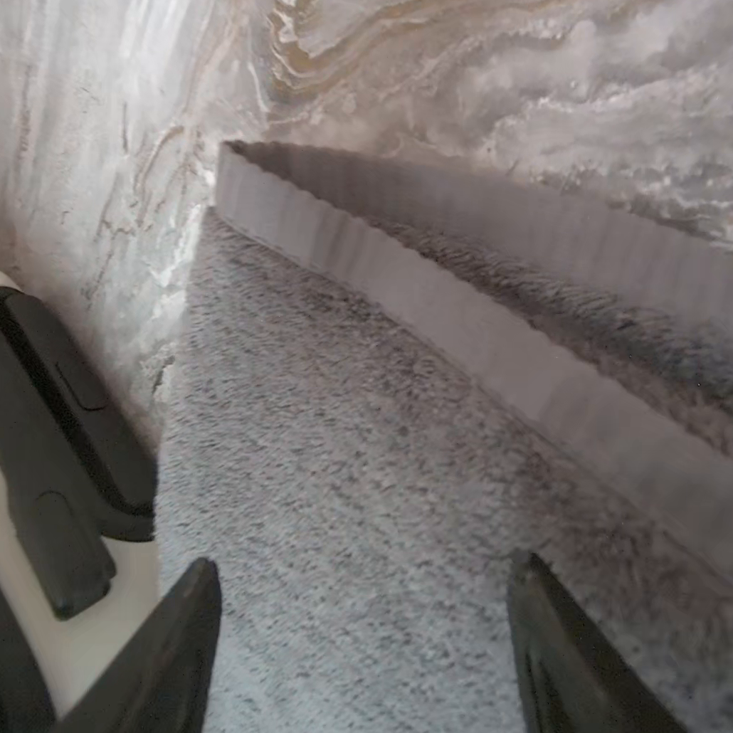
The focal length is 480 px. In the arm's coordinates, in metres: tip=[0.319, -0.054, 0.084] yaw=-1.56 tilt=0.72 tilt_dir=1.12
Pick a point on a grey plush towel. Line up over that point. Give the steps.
Grey plush towel: pixel (445, 420)
Going straight down, the gripper lands at: (425, 512)
Gap right in the image ≈ 0.002 m
Gap up in the image ≈ 0.022 m
Image right, in the arm's axes = (cos(yaw), sin(yaw)) = (cos(-1.56), sin(-1.56)) = (0.011, -1.000)
Image up, in the arm's axes = (-sin(yaw), cos(yaw)) = (1.000, 0.011)
Move = gap right · image right + gap up · image up = 0.002 · (0.011, -1.000) + 0.022 · (1.000, 0.011) = (0.022, -0.002) m
Goal = tip + move = (0.319, -0.054) + (0.022, -0.002) = (0.341, -0.056) m
Distance to move = √(0.022² + (-0.002)²) = 0.022 m
Lined up before the move (within 0.02 m)? 0.022 ≥ 0.02, so no
